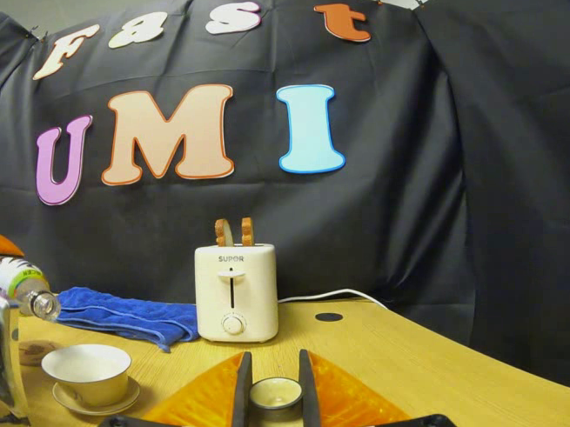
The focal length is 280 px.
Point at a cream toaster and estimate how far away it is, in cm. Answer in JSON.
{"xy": [235, 292], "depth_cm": 41.3}
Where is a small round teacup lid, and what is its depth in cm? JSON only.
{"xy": [276, 401], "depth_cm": 10.2}
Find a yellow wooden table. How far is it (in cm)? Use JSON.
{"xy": [418, 366], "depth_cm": 28.8}
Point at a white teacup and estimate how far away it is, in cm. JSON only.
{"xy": [87, 370], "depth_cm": 19.4}
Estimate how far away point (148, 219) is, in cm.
69.7
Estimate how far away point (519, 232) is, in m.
0.46
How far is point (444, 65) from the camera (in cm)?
65.6
